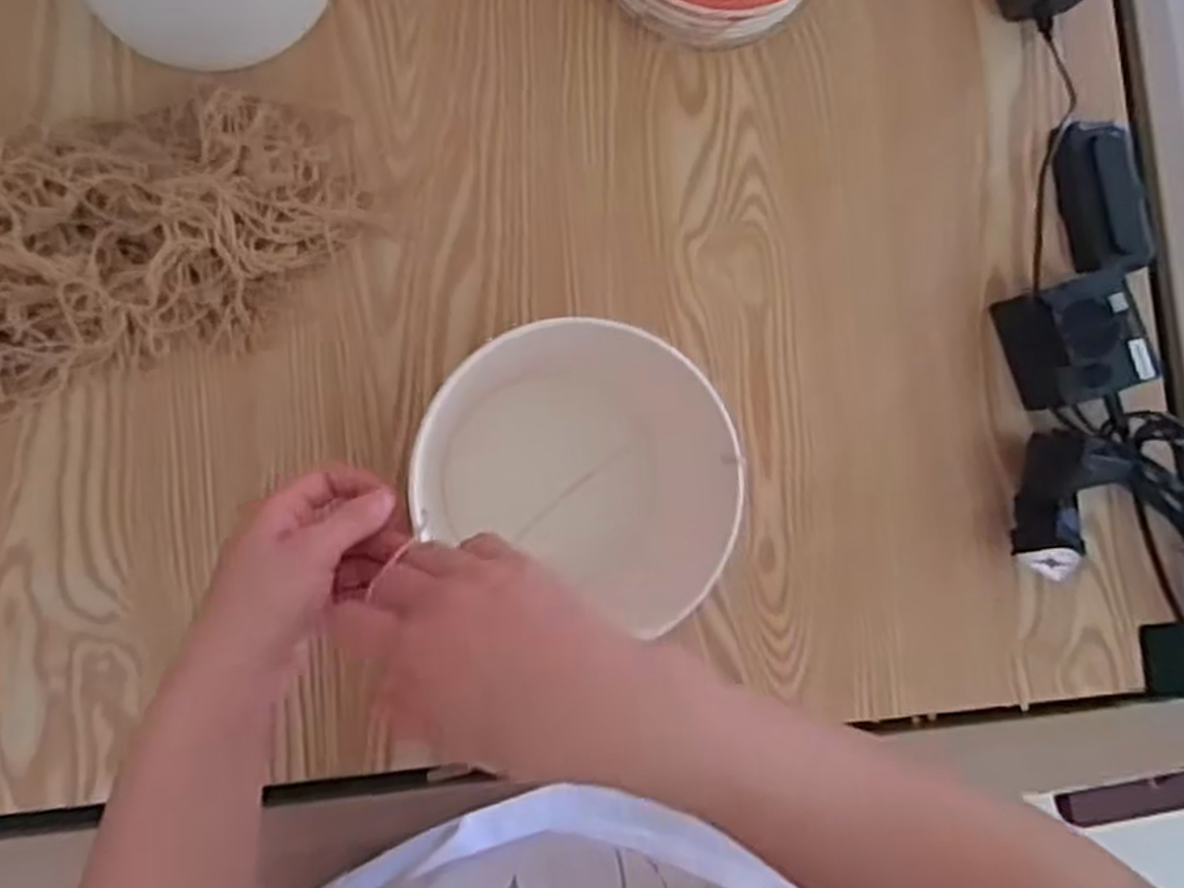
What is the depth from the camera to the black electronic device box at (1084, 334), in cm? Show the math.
Edge pixels: (1007, 367), (1142, 322)
True size parallel to the image plane: about 9.3 cm
Apparent size = sqrt((1142 - 1007)^2 + (367 - 322)^2) = 142 px
Focal length: about 970 px
Distance = focal length * true size / apparent size = 970 * 9.3 / 142 = 63.5 cm
